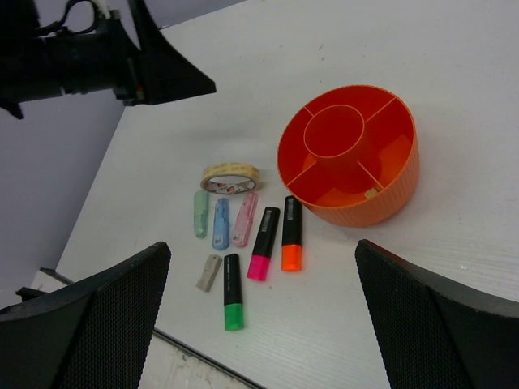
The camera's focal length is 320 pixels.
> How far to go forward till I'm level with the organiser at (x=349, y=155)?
14.7 cm from the fingertips.
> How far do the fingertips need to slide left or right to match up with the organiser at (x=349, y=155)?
Just about 8.1 cm to the right.
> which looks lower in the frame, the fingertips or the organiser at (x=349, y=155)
The fingertips are lower in the frame.
